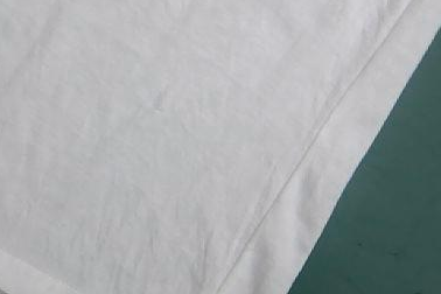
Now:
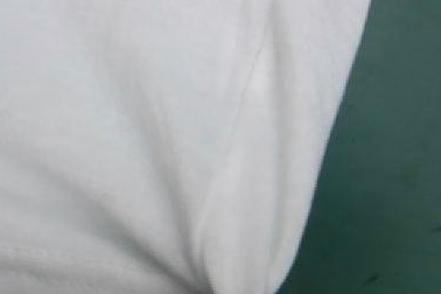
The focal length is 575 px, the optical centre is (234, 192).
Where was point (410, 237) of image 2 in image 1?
out of view
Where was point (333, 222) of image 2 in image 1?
[345, 274]
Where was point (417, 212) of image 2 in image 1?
[403, 277]
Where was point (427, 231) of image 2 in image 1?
[408, 292]
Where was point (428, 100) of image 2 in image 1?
[421, 203]
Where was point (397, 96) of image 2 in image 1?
[401, 196]
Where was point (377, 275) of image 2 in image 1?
out of view
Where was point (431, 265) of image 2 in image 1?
out of view
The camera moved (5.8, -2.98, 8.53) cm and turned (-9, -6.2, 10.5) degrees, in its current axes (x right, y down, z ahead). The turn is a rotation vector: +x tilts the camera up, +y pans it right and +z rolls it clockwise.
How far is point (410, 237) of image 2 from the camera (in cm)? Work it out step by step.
In image 1: out of view, so can't triangulate
Depth by eye ≈ 21.3 cm
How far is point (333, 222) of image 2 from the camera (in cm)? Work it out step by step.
In image 1: (345, 274)
Lens distortion: small
Corrected for the turn = (345, 274) rotated by (9, 6.2, -10.5) degrees = (415, 157)
Parallax in x = 415 - 333 = 82 px
Pixels from centre = 415 - 234 = 181 px
Depth = (focal length · move right - pixels from centre · move ahead) / parallax = (575 · 5.8 - 181 · 8.53) / 82 = (3335 - 1543.93) / 82 = 1791.07 / 82 = 21.8 cm
